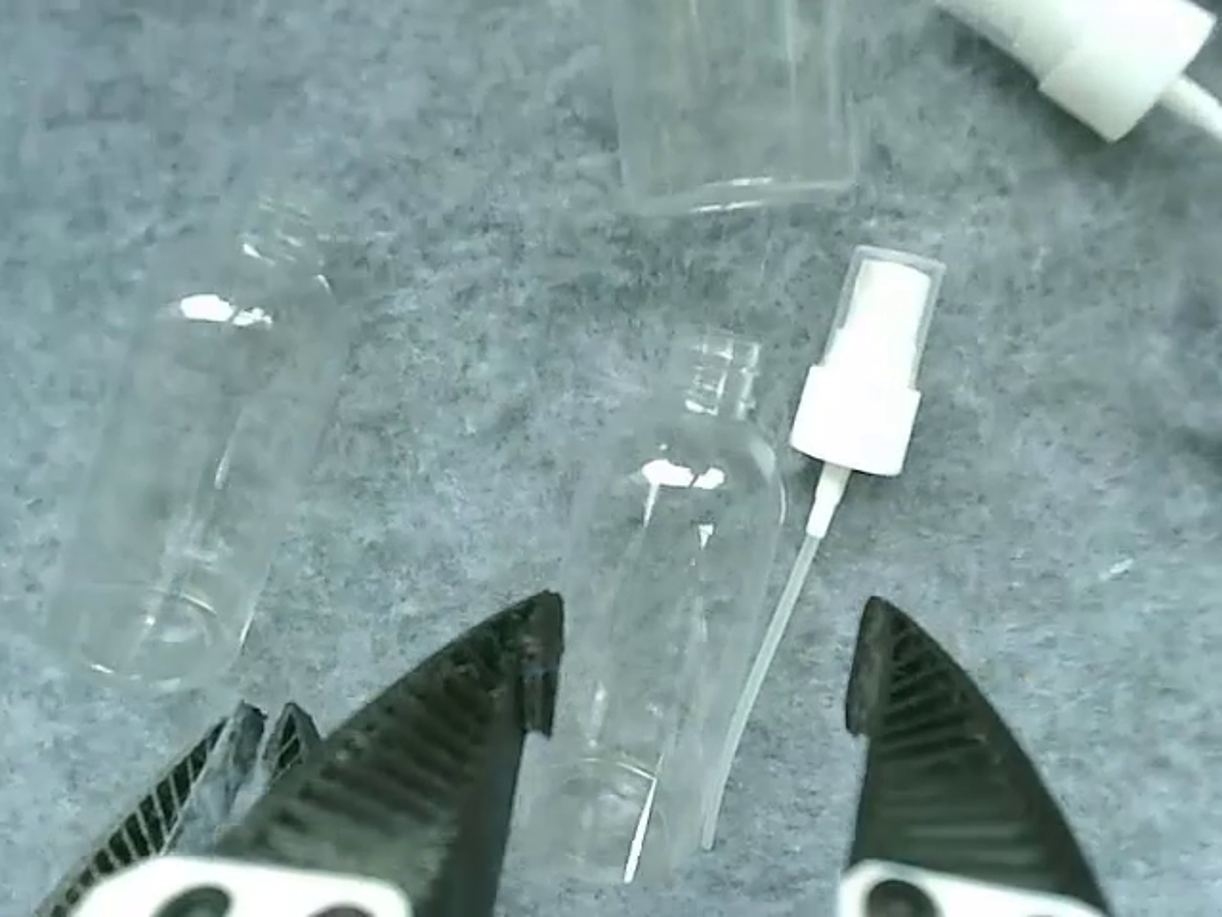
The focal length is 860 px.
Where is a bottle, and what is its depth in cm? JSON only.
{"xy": [680, 495], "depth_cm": 19.1}
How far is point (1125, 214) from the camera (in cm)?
16.2
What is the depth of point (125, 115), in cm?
19.2
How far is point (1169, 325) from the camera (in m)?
0.165
